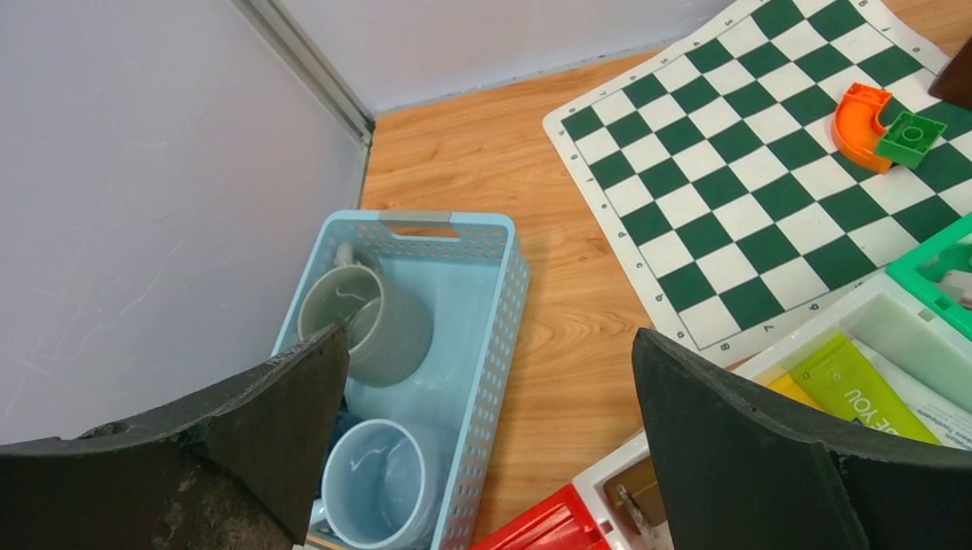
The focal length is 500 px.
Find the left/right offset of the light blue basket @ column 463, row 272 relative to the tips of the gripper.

3.2 centimeters left

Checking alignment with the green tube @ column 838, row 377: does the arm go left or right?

right

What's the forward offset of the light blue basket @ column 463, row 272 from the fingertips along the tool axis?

24.8 centimeters

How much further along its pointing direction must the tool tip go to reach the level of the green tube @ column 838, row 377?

8.0 centimeters

